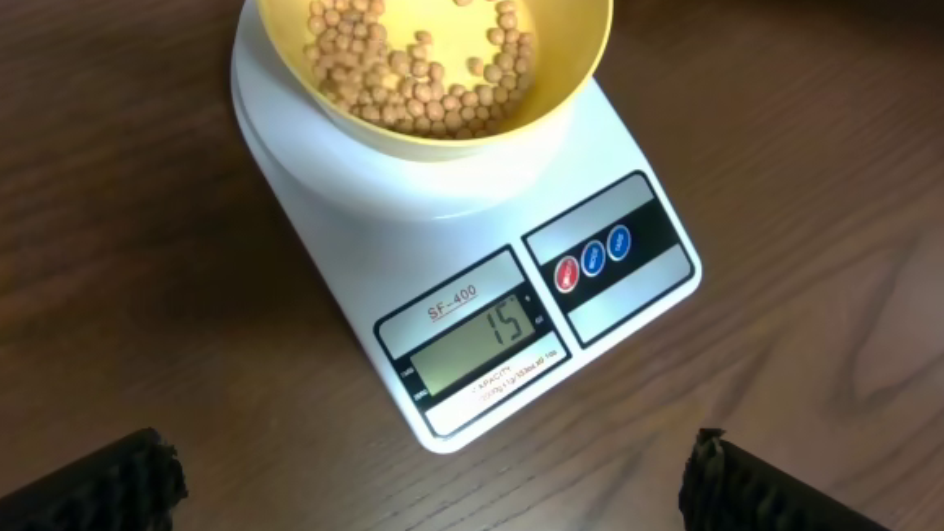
Going 52 mm along the direction the fingers point: short of the display at (480, 334) still? Reply YES or NO.
YES

does the tool need to go right to center on the display at (480, 334)
Reply YES or NO.
YES

